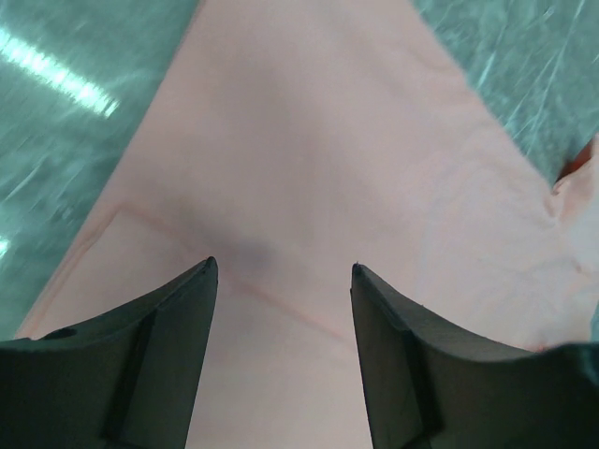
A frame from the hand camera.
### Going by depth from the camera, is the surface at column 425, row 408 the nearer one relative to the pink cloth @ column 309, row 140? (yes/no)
Yes

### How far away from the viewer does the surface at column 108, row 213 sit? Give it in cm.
18.6 centimeters

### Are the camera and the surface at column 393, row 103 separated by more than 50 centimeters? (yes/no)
No

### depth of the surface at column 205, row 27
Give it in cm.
19.1 centimeters

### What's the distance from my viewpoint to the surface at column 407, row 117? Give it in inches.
10.9 inches

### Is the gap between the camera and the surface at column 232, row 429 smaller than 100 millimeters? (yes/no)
No

